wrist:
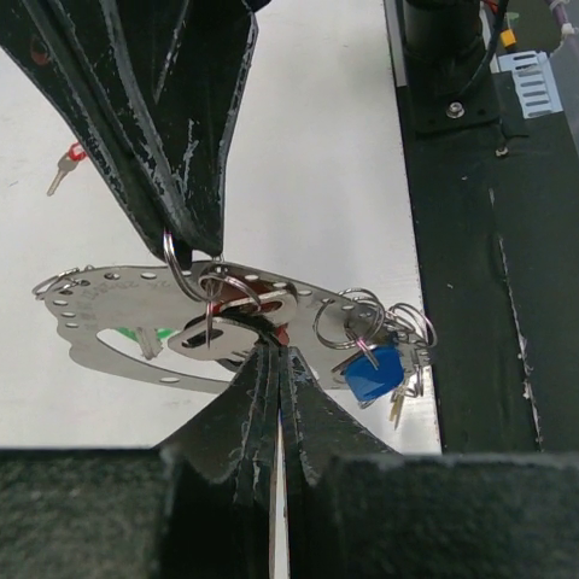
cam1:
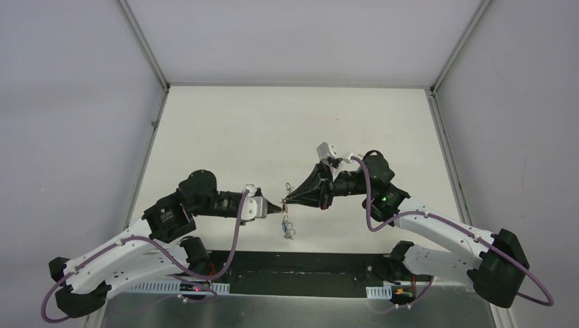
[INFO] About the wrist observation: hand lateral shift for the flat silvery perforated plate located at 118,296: left 5.0 centimeters
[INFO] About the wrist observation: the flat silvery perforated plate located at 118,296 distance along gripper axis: 2.0 centimeters
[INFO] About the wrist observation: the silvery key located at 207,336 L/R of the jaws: left
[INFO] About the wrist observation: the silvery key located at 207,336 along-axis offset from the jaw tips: 1.6 centimeters
